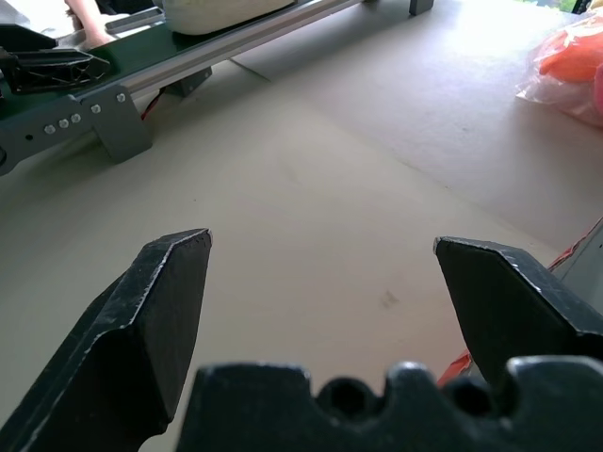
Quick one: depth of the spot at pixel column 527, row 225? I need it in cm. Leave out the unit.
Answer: 23.6
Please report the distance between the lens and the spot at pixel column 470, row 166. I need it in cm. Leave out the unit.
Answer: 28.0
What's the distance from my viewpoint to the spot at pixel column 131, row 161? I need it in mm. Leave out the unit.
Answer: 327
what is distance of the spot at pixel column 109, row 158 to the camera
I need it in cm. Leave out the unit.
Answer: 33.3
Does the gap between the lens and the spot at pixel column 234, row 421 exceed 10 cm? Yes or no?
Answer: no
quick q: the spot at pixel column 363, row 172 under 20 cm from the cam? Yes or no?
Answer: no
